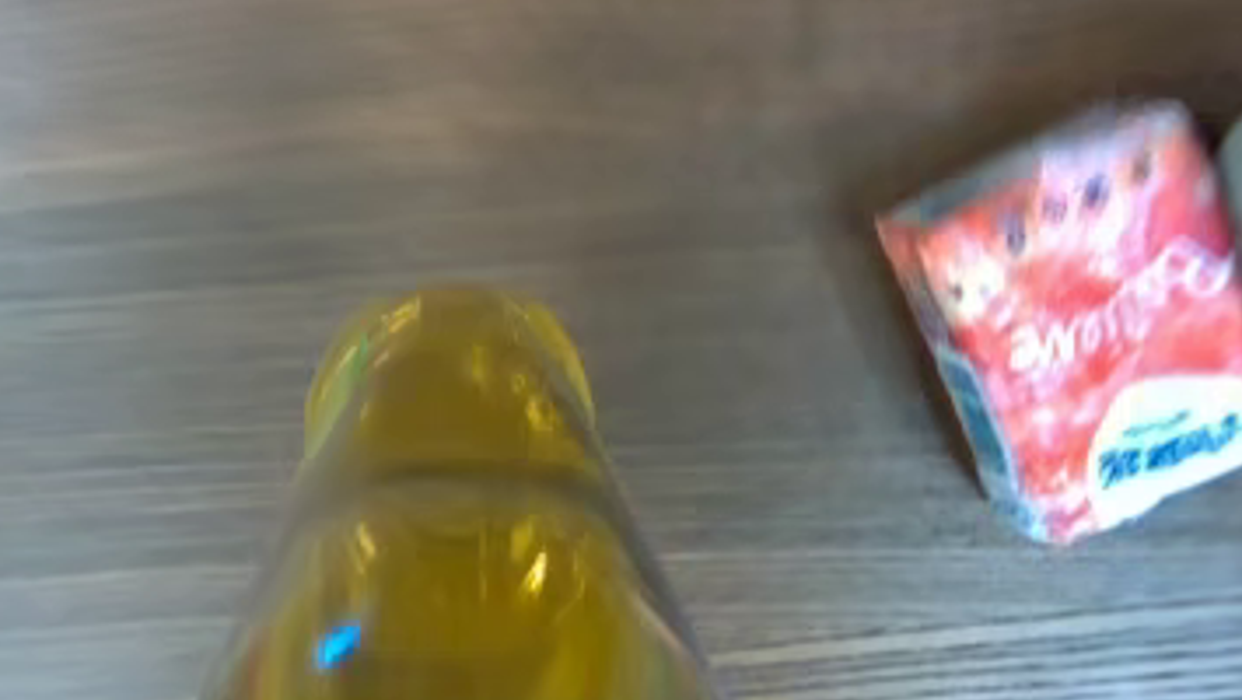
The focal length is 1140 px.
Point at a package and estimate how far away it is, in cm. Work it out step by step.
Pixel: (1058, 253)
Edges: (1024, 148), (1167, 494)
Apparent size = sqrt((1167 - 1024)^2 + (494 - 148)^2) = 374 px
Real size: about 7.6 cm
Distance = focal length * real size / apparent size = 1140 * 7.6 / 374 = 23.2 cm
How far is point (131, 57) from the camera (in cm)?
23.1
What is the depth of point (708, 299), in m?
0.243
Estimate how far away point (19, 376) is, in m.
0.248
